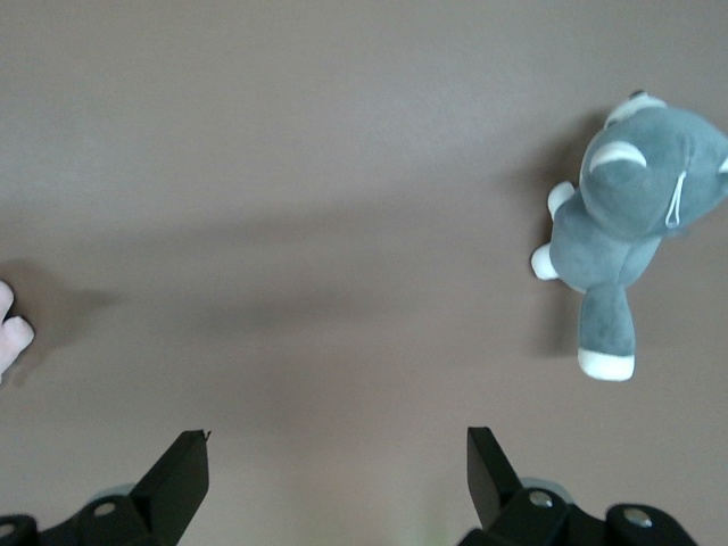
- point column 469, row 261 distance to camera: 20.8 inches
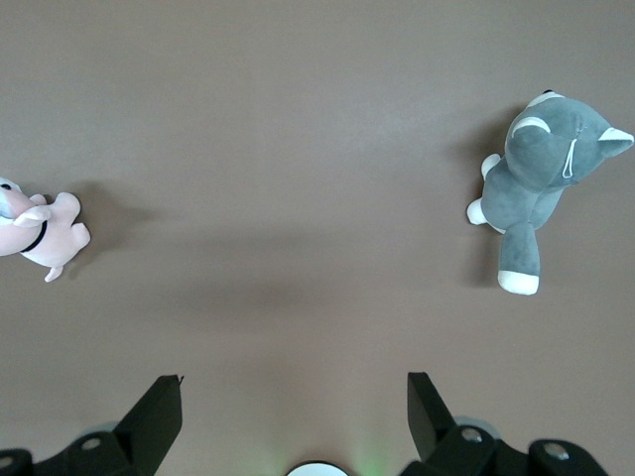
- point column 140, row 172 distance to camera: 24.9 inches
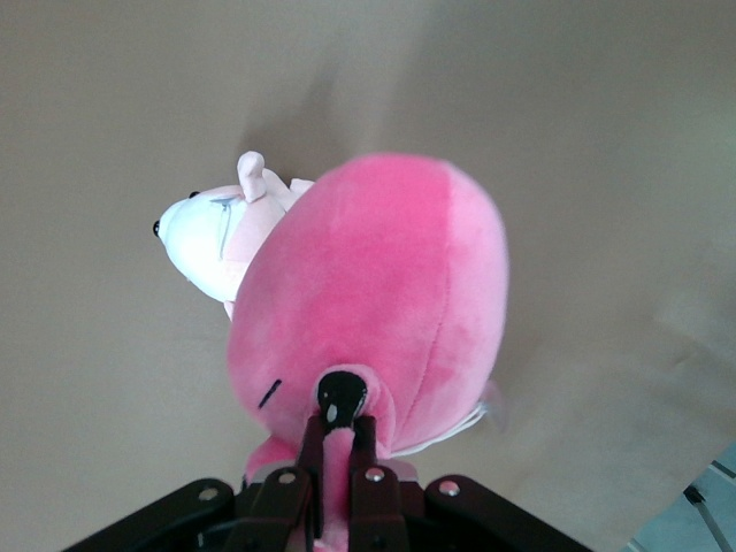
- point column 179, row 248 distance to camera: 14.4 inches
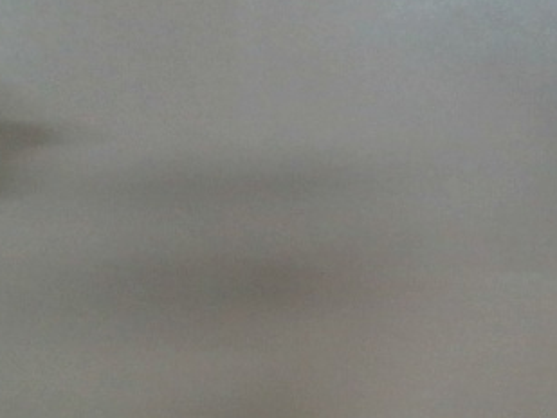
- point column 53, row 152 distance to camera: 26.4 inches
